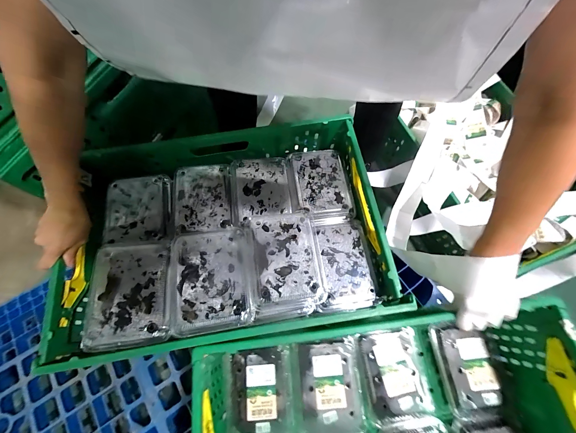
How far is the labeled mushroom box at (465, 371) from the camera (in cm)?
50.0
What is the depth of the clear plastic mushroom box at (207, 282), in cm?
42.8
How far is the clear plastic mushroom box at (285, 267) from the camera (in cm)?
44.2
